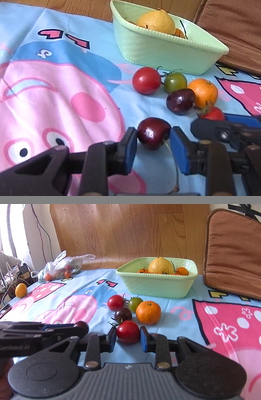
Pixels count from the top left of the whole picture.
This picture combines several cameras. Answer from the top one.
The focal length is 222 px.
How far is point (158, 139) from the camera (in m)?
0.149
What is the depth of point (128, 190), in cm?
13.2
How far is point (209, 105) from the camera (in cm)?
22.9
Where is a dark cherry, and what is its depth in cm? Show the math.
Pixel: (153, 132)
Opposite edges: (141, 143), (163, 120)
Span in pixels = sqrt((163 - 141)^2 + (143 - 120)^2) = 32 px
Physical span ≈ 2.3 cm
Distance = focal length * physical span / span in pixels = 222 * 2.3 / 32 = 16.0 cm
